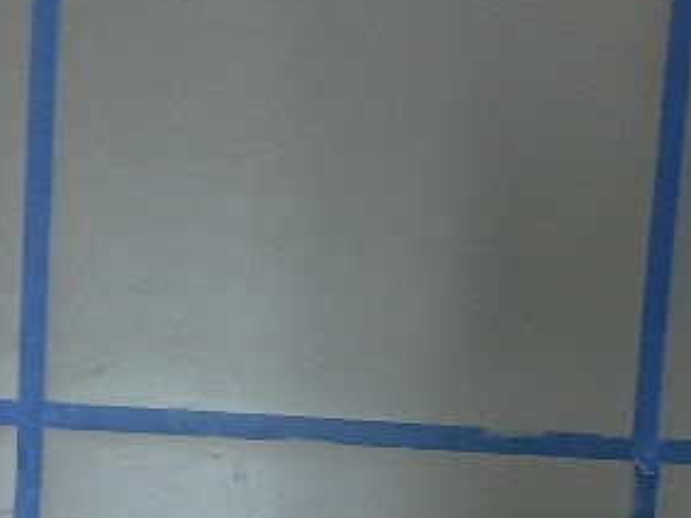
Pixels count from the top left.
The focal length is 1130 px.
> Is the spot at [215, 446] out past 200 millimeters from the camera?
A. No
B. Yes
B
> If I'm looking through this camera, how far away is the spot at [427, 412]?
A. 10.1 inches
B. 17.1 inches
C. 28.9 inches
B
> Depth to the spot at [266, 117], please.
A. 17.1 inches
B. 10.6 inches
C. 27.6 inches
A
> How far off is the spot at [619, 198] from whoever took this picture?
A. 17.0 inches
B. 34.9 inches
A
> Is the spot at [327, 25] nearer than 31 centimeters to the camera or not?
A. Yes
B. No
B
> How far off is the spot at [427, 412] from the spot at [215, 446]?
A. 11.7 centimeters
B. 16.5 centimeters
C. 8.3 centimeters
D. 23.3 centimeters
C
